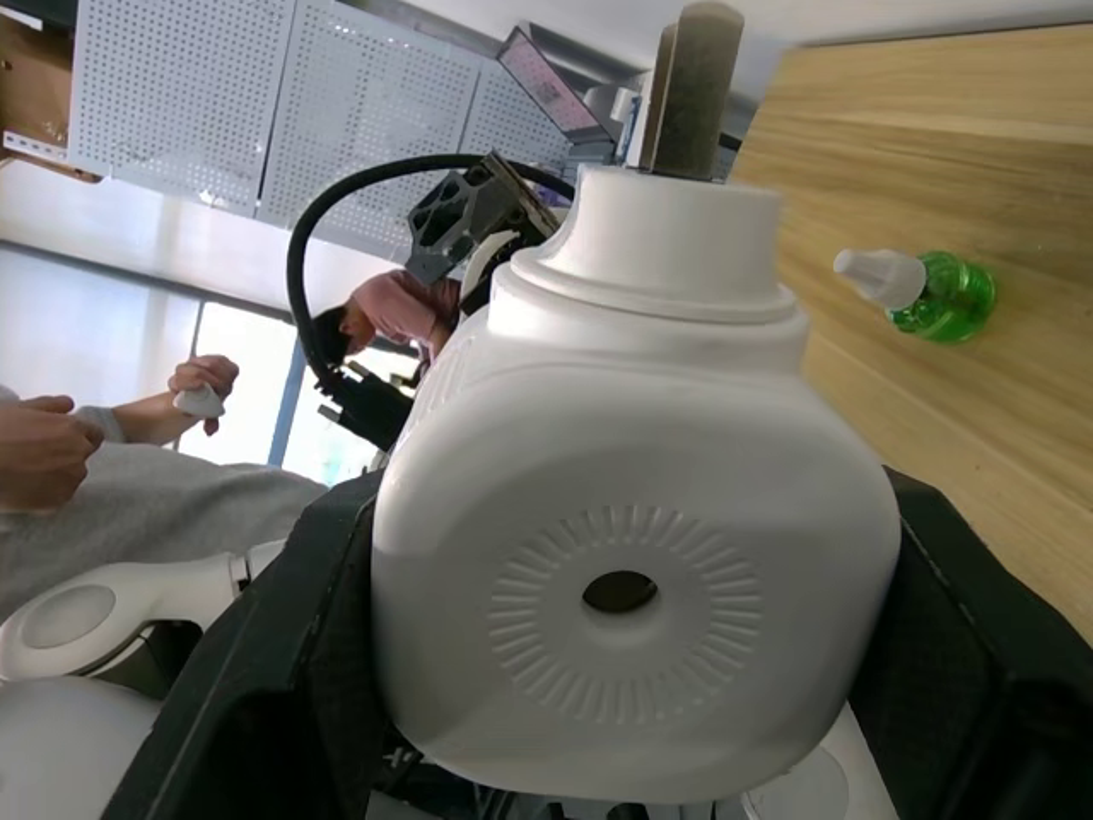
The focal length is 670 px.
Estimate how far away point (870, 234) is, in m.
0.42
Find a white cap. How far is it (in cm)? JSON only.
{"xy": [909, 289], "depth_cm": 31.3}
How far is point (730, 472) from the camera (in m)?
0.07
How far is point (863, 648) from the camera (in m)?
0.07
